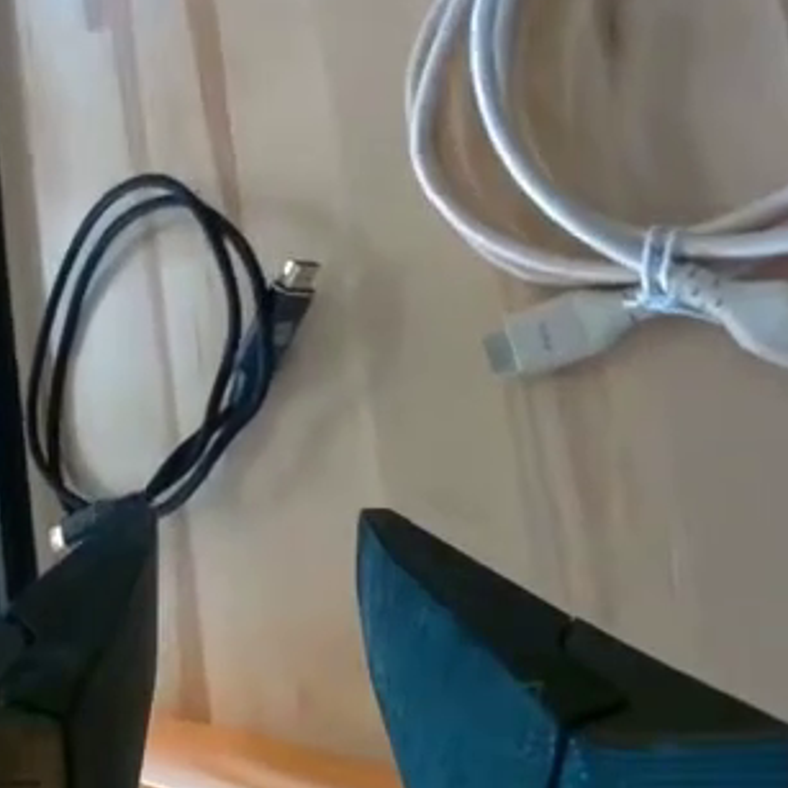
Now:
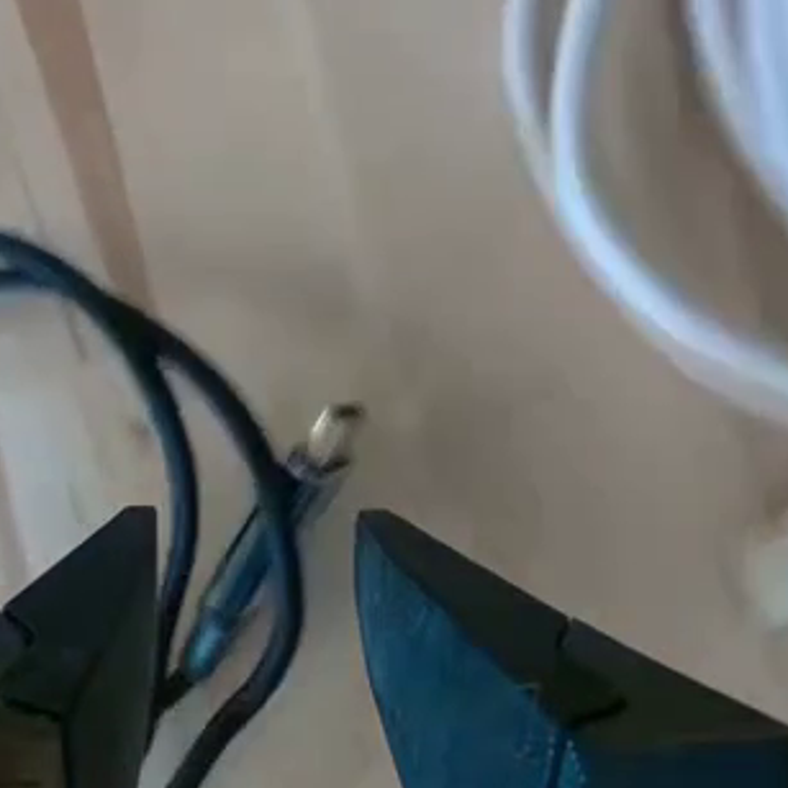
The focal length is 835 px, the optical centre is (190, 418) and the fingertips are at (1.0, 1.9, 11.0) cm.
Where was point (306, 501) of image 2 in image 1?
[281, 306]
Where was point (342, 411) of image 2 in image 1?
[304, 263]
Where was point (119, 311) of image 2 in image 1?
[210, 214]
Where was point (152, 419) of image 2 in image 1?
[227, 271]
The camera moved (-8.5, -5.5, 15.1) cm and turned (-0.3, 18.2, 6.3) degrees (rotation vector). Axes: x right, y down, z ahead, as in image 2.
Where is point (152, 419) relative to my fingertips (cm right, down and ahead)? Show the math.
In image 1: (227, 271)
Lens distortion: small
Without the rotation = (227, 271) rotated by (0.3, -18.2, -6.3) degrees = (-61, 272)
Disparity in x = -61 - 152 = -213 px
Pixels from centre = -61 - 190 = -251 px
Depth = (focal length * move right - pixels from centre * move ahead) / disparity = (835 * (-8.5) - (-251) * 15.1) / (-213) = (-7097.5 - (-3790.1)) / (-213) = -3307.4 / (-213) = 15.5 cm
Right of the camera = (x - centre x) * depth / focal length = (152 - 190) * 15.5 / 835 = -0.7 cm
Down from the camera = (y - centre y) * depth / focal length = (419 - 418) * 15.5 / 835 = 0.0 cm
Offset = (right, down, depth) - fingertips = (-0.7, 0.0, 15.5) - (1.0, 1.9, 11.0) = (-1.7, -1.9, 4.5) cm
Between the fingers? no
